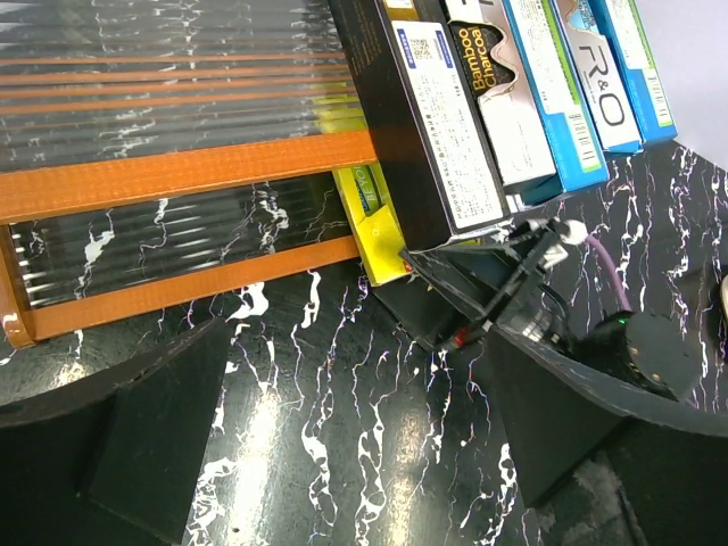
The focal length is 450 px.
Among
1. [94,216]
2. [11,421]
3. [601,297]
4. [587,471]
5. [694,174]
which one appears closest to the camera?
[11,421]

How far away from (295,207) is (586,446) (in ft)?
1.173

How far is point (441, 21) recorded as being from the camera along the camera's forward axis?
259 millimetres

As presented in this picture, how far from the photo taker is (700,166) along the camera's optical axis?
731 millimetres

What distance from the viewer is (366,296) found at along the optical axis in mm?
429

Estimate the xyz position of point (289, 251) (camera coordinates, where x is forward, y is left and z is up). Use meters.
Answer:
(0.382, 0.065, 0.022)

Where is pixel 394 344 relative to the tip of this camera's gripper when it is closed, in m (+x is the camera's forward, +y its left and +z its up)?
(0.284, -0.030, -0.046)

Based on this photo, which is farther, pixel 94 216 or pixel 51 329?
pixel 94 216

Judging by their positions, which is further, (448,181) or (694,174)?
(694,174)

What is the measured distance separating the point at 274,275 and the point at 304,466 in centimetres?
16.5

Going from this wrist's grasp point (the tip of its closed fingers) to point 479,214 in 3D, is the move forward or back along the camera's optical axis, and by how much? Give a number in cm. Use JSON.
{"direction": "forward", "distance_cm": 9.6}

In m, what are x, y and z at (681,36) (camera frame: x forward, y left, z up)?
(0.527, -0.380, 0.289)

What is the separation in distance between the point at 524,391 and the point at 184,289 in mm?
288

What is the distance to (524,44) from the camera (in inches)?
11.18

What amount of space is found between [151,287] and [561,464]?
1.021ft

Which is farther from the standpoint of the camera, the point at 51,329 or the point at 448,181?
the point at 51,329

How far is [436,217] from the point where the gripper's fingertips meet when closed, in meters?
0.114

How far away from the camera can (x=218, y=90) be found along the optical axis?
0.399 metres

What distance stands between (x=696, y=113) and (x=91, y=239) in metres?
0.795

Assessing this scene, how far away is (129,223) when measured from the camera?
34.9 cm

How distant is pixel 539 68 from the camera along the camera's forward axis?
0.288 m

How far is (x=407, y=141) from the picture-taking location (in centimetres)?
24.6

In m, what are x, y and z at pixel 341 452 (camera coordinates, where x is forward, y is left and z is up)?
(0.394, 0.021, -0.156)

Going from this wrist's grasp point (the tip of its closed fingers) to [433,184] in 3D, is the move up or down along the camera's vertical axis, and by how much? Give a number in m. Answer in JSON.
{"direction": "up", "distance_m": 0.069}

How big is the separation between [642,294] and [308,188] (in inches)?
19.26

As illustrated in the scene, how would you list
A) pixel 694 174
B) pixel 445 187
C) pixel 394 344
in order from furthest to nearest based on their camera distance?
pixel 694 174 → pixel 394 344 → pixel 445 187

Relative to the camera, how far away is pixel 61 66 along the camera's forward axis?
1.135 ft
